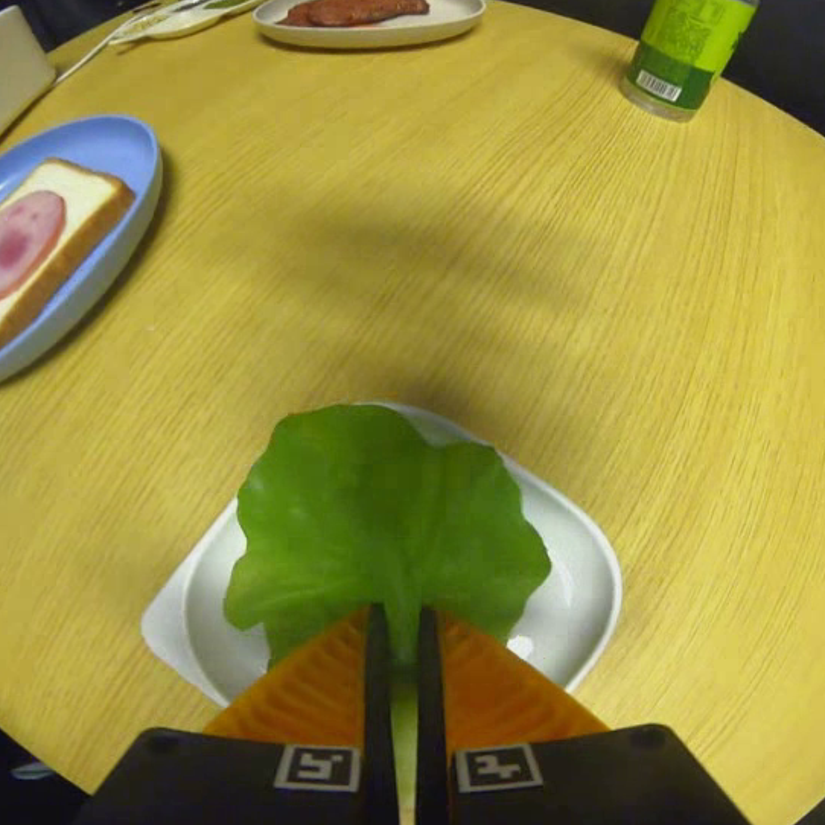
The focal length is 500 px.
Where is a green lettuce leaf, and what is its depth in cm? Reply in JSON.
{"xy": [448, 542], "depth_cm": 14.6}
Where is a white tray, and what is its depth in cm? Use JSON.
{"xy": [218, 656], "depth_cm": 15.1}
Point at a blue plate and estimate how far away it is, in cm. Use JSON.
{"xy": [69, 142], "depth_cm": 22.5}
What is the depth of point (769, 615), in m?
0.161
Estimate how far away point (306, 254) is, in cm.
21.7
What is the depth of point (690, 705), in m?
0.151
